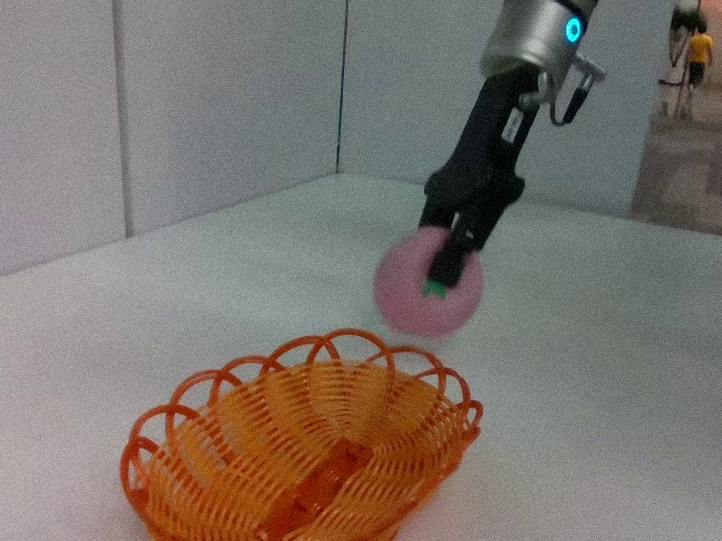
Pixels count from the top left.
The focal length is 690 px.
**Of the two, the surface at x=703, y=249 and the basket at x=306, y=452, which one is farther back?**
the surface at x=703, y=249

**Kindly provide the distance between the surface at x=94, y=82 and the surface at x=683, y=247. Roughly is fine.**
55 centimeters

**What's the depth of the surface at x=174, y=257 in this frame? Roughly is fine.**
58 centimeters

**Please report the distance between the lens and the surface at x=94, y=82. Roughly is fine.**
54 centimeters

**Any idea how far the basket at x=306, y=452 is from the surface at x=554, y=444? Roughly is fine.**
13 centimeters

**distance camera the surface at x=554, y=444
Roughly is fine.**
34 centimeters

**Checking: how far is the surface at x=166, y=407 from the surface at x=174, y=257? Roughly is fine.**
32 centimeters

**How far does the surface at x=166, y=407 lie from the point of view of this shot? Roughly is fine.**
28 centimeters

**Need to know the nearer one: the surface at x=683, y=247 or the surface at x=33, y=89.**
the surface at x=33, y=89

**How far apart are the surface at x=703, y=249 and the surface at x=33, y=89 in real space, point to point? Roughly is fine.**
59 centimeters

